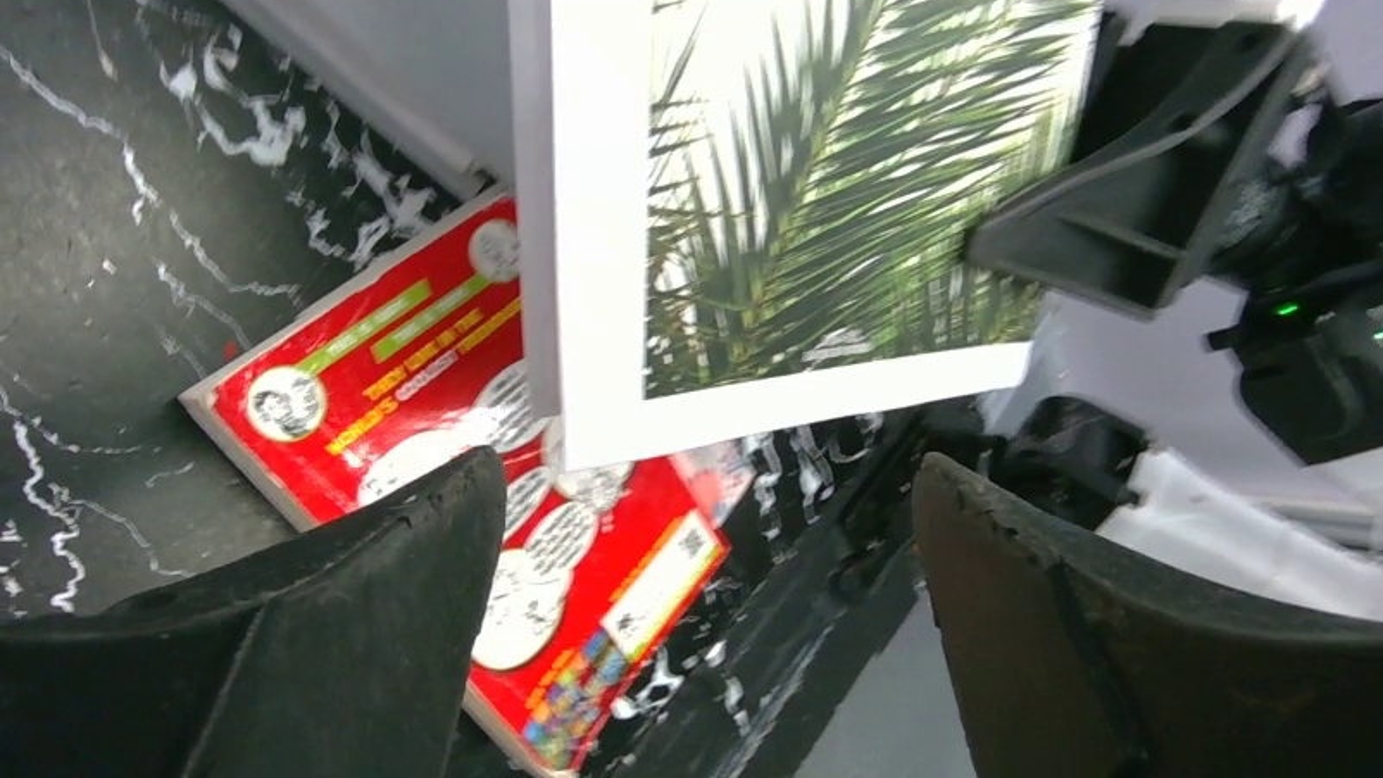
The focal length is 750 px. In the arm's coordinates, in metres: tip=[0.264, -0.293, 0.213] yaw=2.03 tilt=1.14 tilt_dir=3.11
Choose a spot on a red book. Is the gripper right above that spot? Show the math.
Red book: pixel (383, 385)
Spot straight below the gripper: (400, 438)
Error right in the image ≈ -0.006 m
Error up in the image ≈ 0.019 m
Image right, in the arm's axes = (cos(yaw), sin(yaw)) = (cos(2.03), sin(2.03)) = (-0.443, 0.896)
Image up, in the arm's axes = (-sin(yaw), cos(yaw)) = (-0.896, -0.443)
Move = error right × image right + error up × image up = -0.006 × (-0.443, 0.896) + 0.019 × (-0.896, -0.443) = (-0.014, -0.014) m
Goal = tip + move = (0.264, -0.293) + (-0.014, -0.014) = (0.250, -0.307) m
Distance to move = √((-0.014)² + (-0.014)²) = 0.01980 m
Lined up (within 0.02 m)? 0.01980 < 0.02, so yes
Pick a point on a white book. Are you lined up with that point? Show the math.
White book: pixel (788, 106)
Spot straight below the gripper: (400, 438)
Error right in the image ≈ 0.040 m
Error up in the image ≈ 0.087 m
Image right, in the arm's axes = (cos(yaw), sin(yaw)) = (cos(2.03), sin(2.03)) = (-0.443, 0.896)
Image up, in the arm's axes = (-sin(yaw), cos(yaw)) = (-0.896, -0.443)
Move = error right × image right + error up × image up = 0.040 × (-0.443, 0.896) + 0.087 × (-0.896, -0.443) = (-0.096, -0.003) m
Goal = tip + move = (0.264, -0.293) + (-0.096, -0.003) = (0.168, -0.296) m
Distance to move = √((-0.096)² + (-0.003)²) = 0.096 m
Lined up (within 0.02 m)? 0.096 ≥ 0.02, so no
